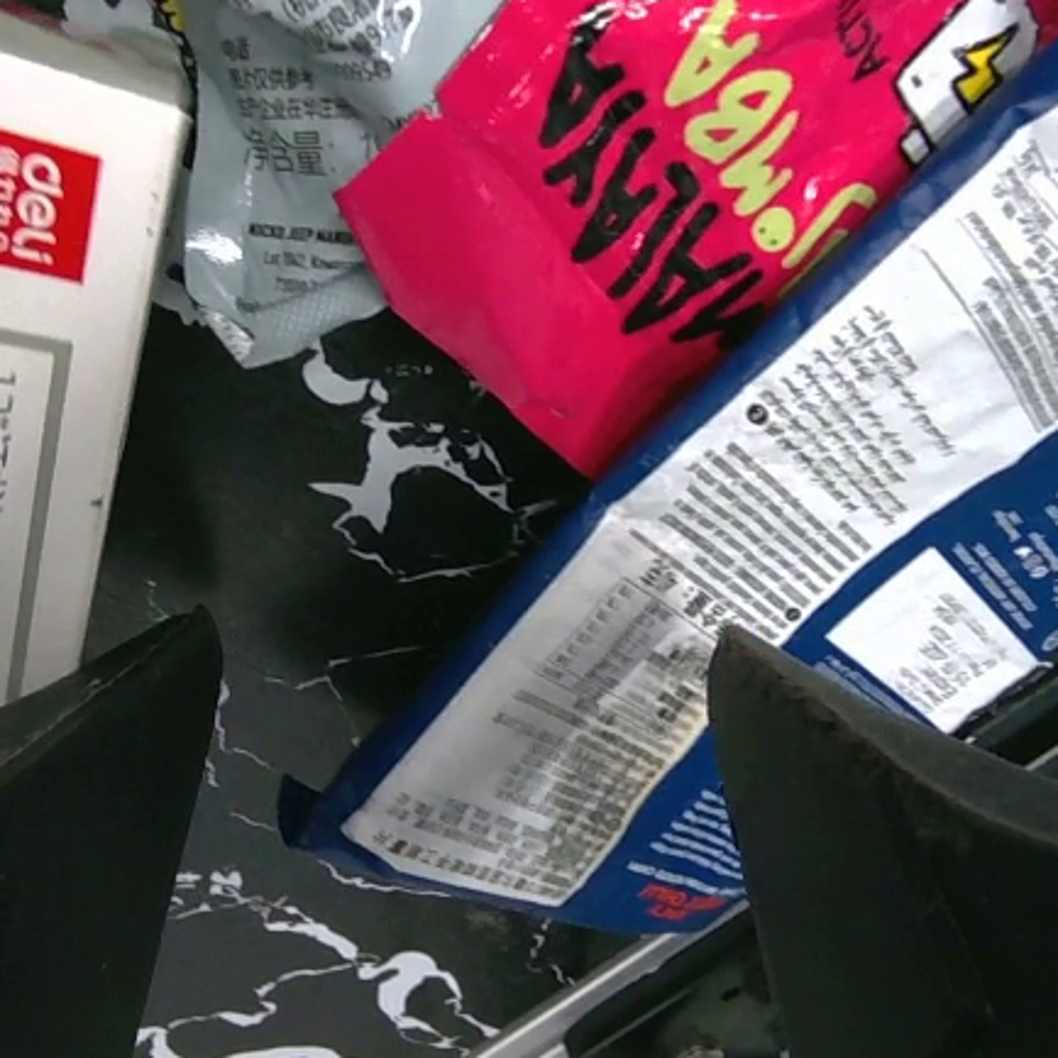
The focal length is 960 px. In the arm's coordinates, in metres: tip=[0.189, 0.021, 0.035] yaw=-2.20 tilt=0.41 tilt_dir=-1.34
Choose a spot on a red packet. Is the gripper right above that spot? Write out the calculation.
Red packet: at (680, 116)
Spot straight below the gripper: (458, 648)
Error right in the picture ≈ 0.027 m
Error up in the picture ≈ 0.077 m
Picture right, in the arm's axes = (cos(yaw), sin(yaw)) = (cos(-2.20), sin(-2.20)) = (-0.589, -0.808)
Picture up, in the arm's axes = (-sin(yaw), cos(yaw)) = (0.808, -0.589)
Move = error right · picture right + error up · picture up = 0.027 · (-0.589, -0.808) + 0.077 · (0.808, -0.589) = (0.046, -0.067) m
Goal = tip + move = (0.189, 0.021) + (0.046, -0.067) = (0.235, -0.046) m
Length of the move = √(0.046² + (-0.067)²) = 0.081 m
Lined up (within 0.02 m)? 0.081 ≥ 0.02, so no
